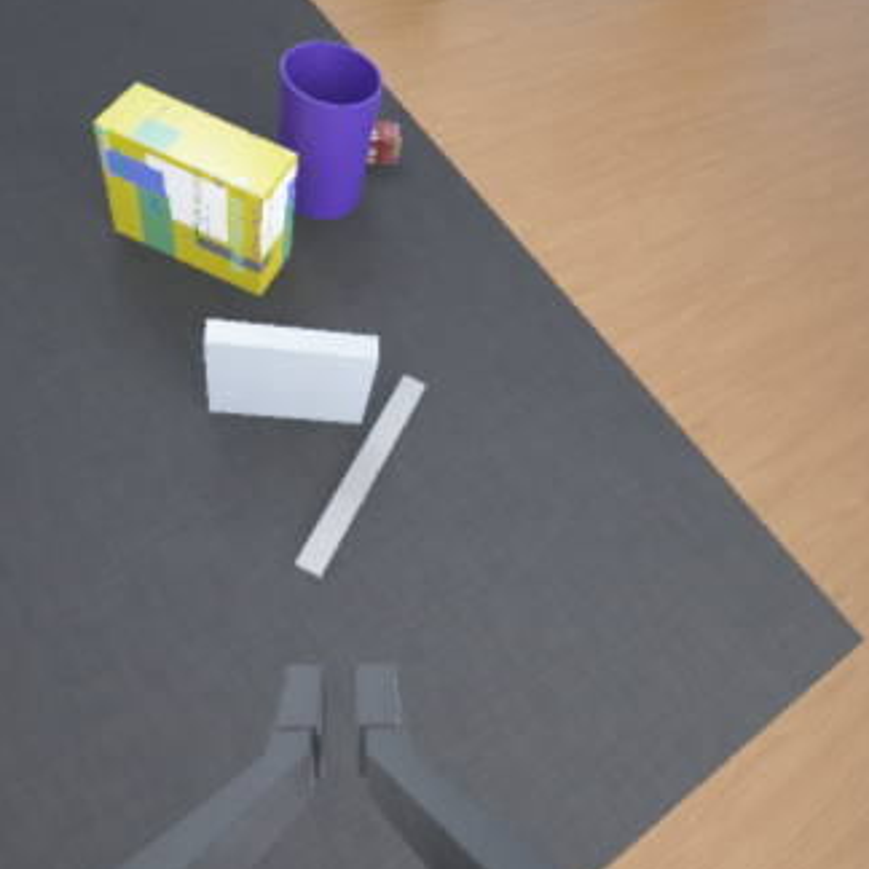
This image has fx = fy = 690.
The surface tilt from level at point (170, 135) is 0°.
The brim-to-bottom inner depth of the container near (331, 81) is 0.100 metres.
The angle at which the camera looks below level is 55°.
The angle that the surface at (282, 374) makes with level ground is 90°.
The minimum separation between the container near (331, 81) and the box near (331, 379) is 0.185 metres.
